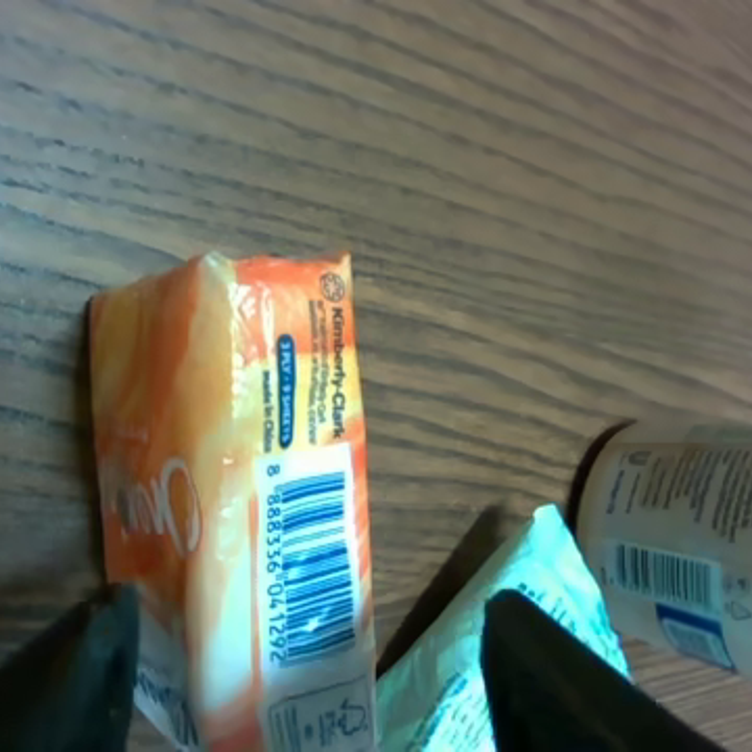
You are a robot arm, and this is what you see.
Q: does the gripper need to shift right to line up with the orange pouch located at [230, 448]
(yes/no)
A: no
